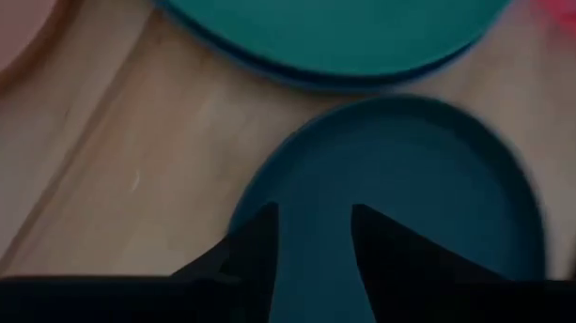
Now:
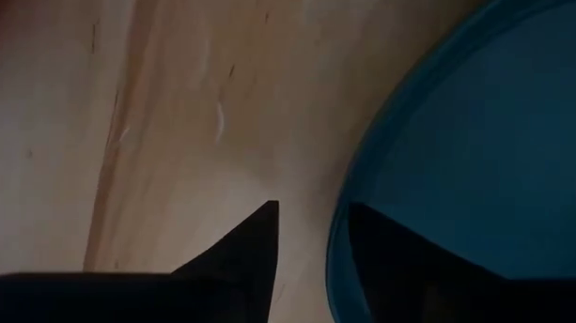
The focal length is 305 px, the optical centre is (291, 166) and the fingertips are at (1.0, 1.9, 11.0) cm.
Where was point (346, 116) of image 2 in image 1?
[224, 182]
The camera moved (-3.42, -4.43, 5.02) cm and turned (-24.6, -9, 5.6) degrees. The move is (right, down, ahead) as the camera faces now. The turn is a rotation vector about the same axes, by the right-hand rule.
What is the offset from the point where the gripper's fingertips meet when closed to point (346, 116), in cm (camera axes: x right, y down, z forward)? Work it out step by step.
Match in image 1: (224, 182)
Lens distortion: small
Without the rotation = (224, 182) rotated by (24.6, 9, -5.6) degrees = (266, 51)
Shift in x = 266 − 346 = -80 px
Pixels from centre = 266 − 291 = -25 px
Depth = (focal length × move right − pixels from centre × move ahead) ÷ shift = (305 × (-3.42) − (-25) × 5.02) ÷ (-80) = (-1043.1 − (-125.5)) ÷ (-80) = -917.6 ÷ (-80) = 11.5 cm
Right of the camera = (x − centre x) × depth ÷ focal length = (346 − 291) × 11.5 ÷ 305 = 2.1 cm
Down from the camera = (y − centre y) × depth ÷ focal length = (116 − 166) × 11.5 ÷ 305 = -1.9 cm
Offset = (right, down, depth) − fingertips = (2.1, -1.9, 11.5) − (1.0, 1.9, 11.0) = (1.1, -3.8, 0.5) cm
If I closed now, would that point be between the fingertips? no
